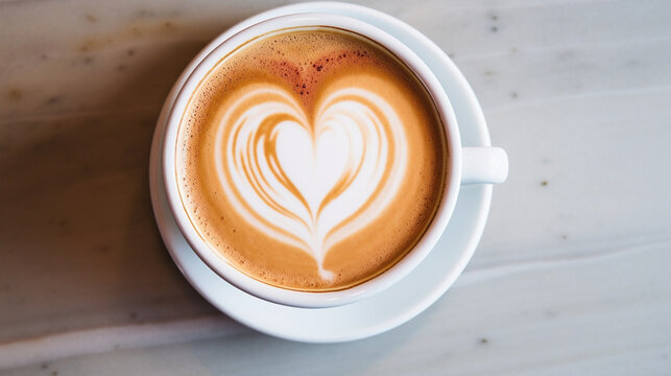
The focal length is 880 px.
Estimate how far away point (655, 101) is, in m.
0.377
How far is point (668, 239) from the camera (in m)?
0.373
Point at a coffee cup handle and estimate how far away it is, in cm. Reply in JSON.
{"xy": [483, 165], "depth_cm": 30.3}
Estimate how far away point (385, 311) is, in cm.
33.1
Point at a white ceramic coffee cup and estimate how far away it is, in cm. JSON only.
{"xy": [456, 167], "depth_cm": 30.0}
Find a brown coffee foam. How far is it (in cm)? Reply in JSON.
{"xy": [310, 85], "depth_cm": 30.9}
